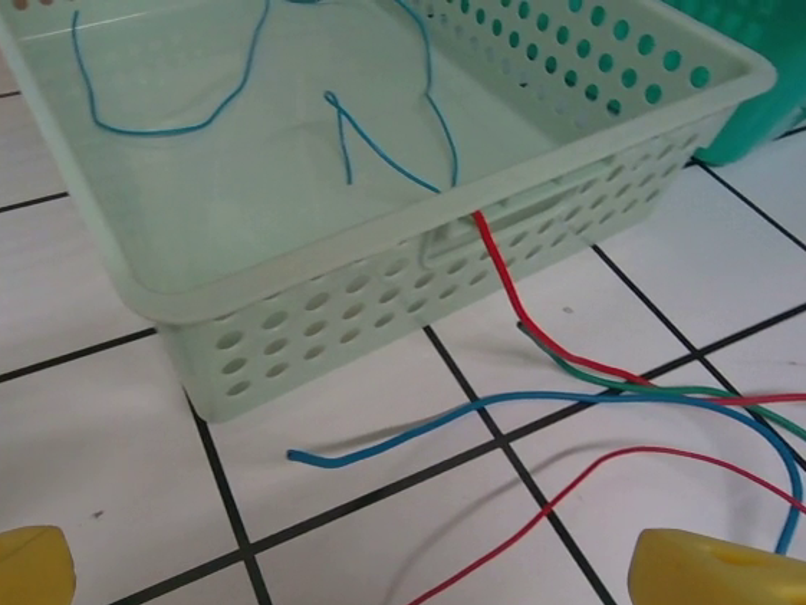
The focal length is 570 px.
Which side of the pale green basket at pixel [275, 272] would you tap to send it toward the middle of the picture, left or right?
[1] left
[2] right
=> [1] left
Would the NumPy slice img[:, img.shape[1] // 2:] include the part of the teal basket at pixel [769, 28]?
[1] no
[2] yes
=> [2] yes
